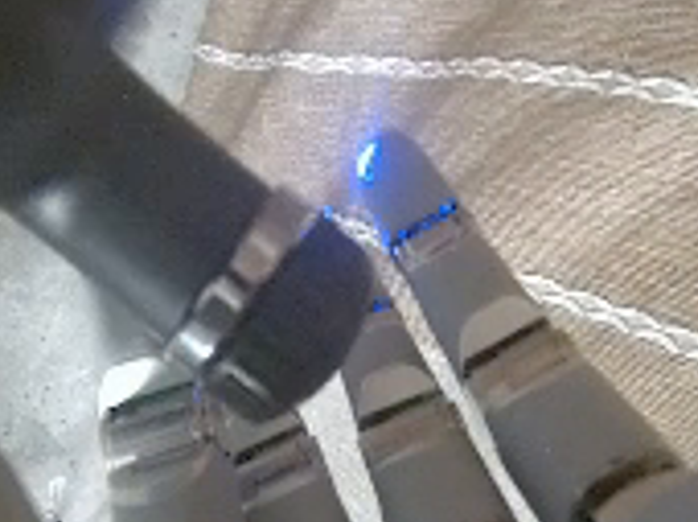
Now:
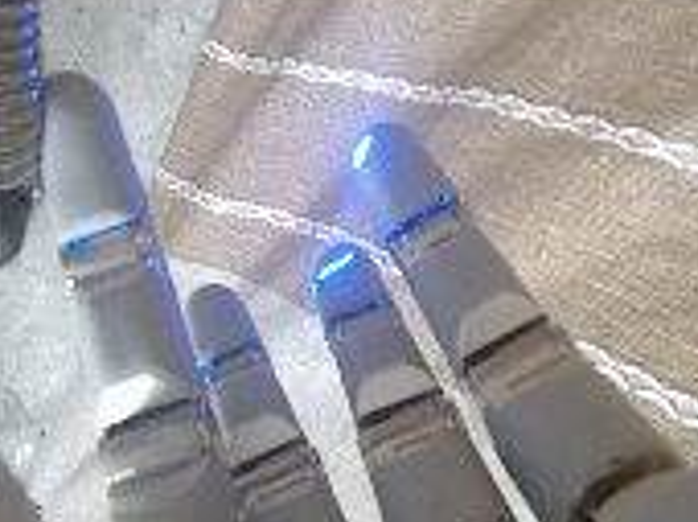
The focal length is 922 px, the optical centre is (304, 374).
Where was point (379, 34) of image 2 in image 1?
[376, 15]
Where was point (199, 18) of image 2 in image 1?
[188, 22]
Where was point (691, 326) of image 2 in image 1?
out of view
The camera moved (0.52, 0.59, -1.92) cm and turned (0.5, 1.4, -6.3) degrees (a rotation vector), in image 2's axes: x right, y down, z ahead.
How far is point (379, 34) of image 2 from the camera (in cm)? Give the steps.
Match in image 1: (376, 15)
Lens distortion: small, but non-square pixels can throw off triangulation
Depth by eye: about 63.6 cm
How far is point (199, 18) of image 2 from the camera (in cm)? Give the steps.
Match in image 1: (188, 22)
Lens distortion: small, but non-square pixels can throw off triangulation
Depth by eye: about 79.5 cm
